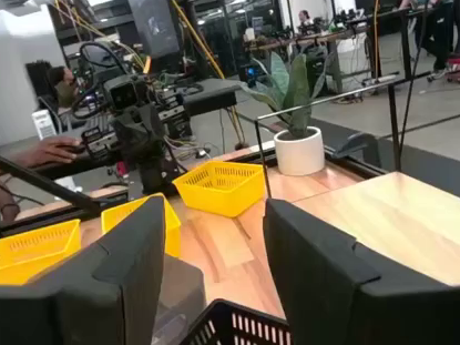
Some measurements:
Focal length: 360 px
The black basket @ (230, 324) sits 0.281 metres from the gripper's fingertips.
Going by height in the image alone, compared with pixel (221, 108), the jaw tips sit lower.
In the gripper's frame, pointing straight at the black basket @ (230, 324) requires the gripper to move down.
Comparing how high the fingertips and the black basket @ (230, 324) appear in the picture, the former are higher.
